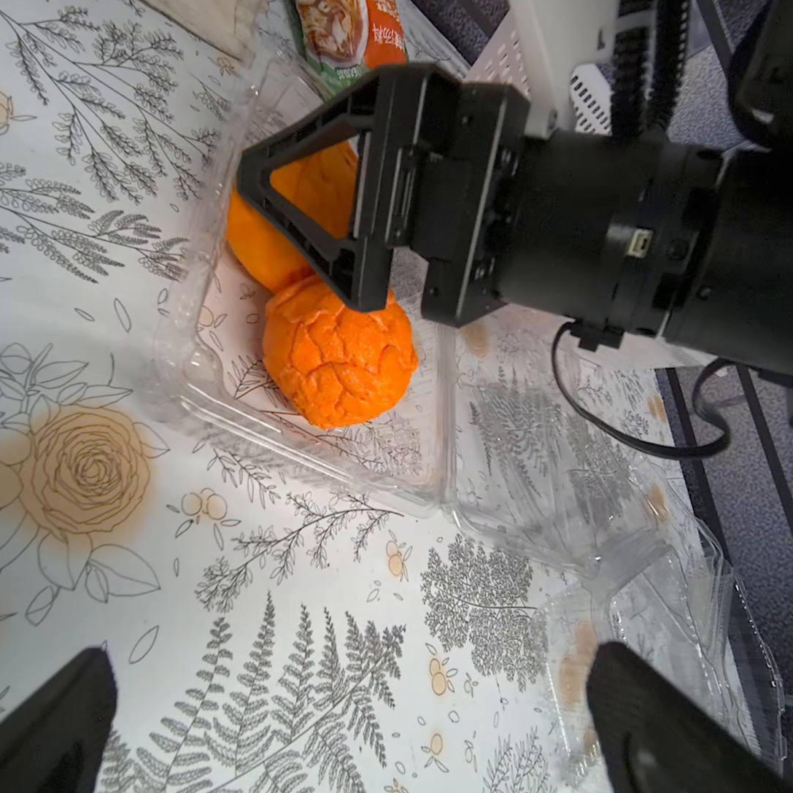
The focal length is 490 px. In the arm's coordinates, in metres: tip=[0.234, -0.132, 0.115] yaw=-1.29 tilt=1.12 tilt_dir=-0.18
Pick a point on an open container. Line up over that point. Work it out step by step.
Open container: at (291, 443)
Going straight down, the gripper lands at: (140, 659)
Error right in the image ≈ 0.054 m
Error up in the image ≈ 0.082 m
Image right, in the arm's axes = (cos(yaw), sin(yaw)) = (cos(-1.29), sin(-1.29)) = (0.277, -0.961)
Image up, in the arm's axes = (-sin(yaw), cos(yaw)) = (0.961, 0.277)
Move = error right × image right + error up × image up = 0.054 × (0.277, -0.961) + 0.082 × (0.961, 0.277) = (0.094, -0.029) m
New position = tip + move = (0.234, -0.132) + (0.094, -0.029) = (0.328, -0.161) m
Length of the move = √(0.094² + (-0.029)²) = 0.098 m
Lined up to begin with (within 0.02 m)? 0.098 ≥ 0.02, so no
